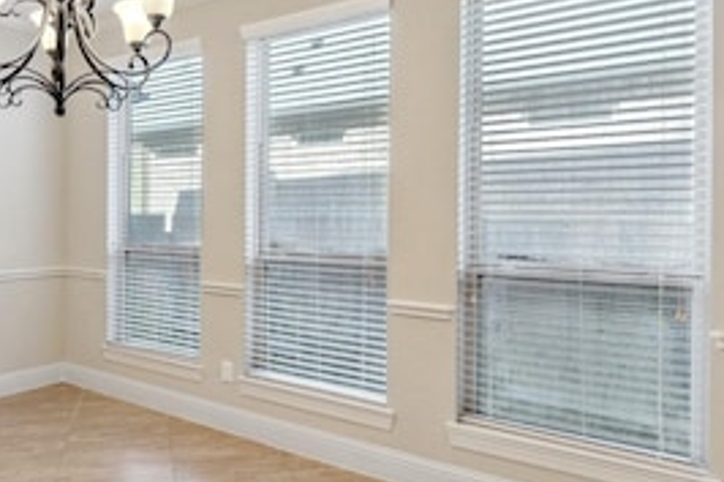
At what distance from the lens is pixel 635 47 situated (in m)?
2.99

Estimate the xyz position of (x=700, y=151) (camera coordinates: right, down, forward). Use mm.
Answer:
(1131, -328, 2902)

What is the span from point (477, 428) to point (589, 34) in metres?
1.71

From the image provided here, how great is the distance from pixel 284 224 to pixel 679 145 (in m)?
1.83

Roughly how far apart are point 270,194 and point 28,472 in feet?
6.41

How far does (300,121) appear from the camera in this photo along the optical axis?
378 cm

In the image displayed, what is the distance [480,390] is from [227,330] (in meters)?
1.45

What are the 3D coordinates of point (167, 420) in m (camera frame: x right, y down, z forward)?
(-1.22, 1.11, 4.11)

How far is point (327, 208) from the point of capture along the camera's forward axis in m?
3.73

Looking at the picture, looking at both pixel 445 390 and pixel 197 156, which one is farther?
pixel 197 156

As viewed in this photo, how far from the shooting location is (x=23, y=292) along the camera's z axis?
4417 mm

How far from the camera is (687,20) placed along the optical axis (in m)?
2.92

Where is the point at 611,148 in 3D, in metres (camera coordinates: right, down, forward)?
(0.89, -0.36, 3.03)

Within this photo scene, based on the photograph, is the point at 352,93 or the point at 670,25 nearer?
the point at 670,25

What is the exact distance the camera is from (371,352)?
11.9 feet

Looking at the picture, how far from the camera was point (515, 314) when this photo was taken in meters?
3.28

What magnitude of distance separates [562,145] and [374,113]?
88 cm

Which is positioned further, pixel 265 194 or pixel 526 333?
pixel 265 194

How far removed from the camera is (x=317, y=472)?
354 centimetres

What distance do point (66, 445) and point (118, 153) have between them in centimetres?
198

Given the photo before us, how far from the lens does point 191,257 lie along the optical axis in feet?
13.8
